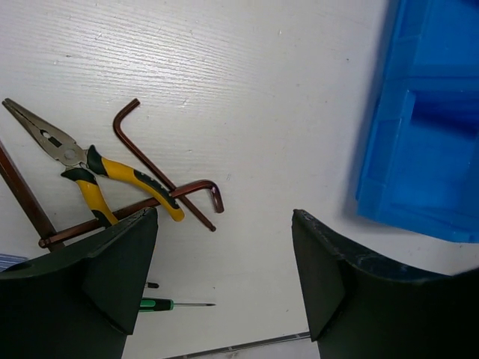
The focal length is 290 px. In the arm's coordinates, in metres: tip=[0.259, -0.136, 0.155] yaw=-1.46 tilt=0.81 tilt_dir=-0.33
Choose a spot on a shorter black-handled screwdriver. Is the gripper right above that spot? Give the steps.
Shorter black-handled screwdriver: at (150, 304)
Going straight down, the gripper lands at: (168, 176)
Error right in the image ≈ -0.023 m
Error up in the image ≈ -0.126 m
Image right, in the arm's axes = (cos(yaw), sin(yaw)) = (cos(-1.46), sin(-1.46)) = (0.111, -0.994)
Image up, in the arm's axes = (-sin(yaw), cos(yaw)) = (0.994, 0.111)
Move = error right × image right + error up × image up = -0.023 × (0.111, -0.994) + (-0.126) × (0.994, 0.111) = (-0.128, 0.009) m
Goal = tip + move = (0.259, -0.136) + (-0.128, 0.009) = (0.131, -0.127) m
Distance to move = √((-0.128)² + 0.009²) = 0.128 m
Lined up (within 0.02 m)? 0.128 ≥ 0.02, so no
